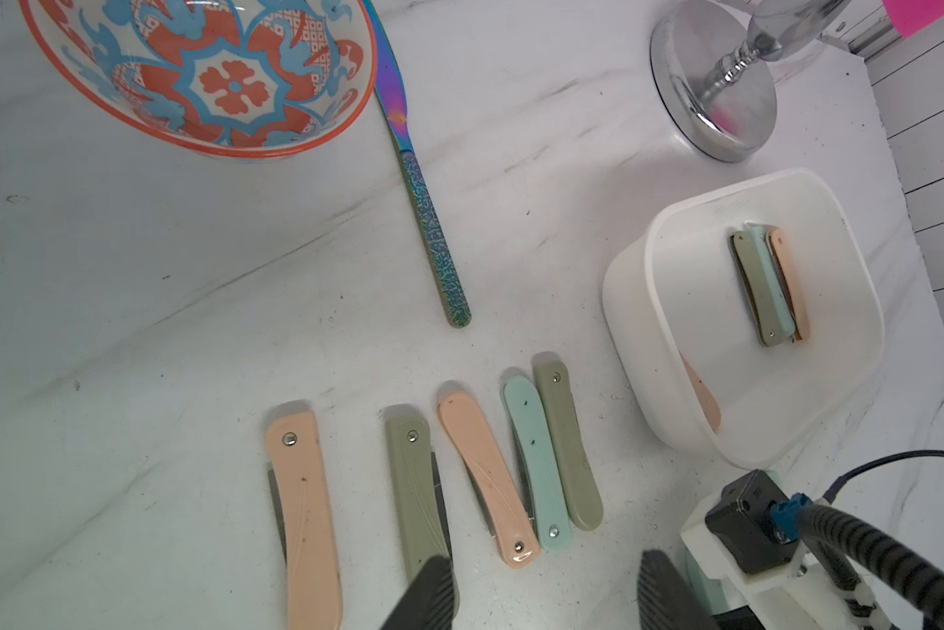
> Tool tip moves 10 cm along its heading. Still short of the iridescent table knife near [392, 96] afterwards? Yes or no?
Yes
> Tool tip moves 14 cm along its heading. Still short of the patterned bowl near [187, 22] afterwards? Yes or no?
Yes
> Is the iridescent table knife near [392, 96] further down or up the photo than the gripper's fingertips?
Up
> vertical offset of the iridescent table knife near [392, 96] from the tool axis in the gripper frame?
Up 8.1 cm
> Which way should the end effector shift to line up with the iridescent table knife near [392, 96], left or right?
left
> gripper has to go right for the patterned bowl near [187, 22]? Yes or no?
No
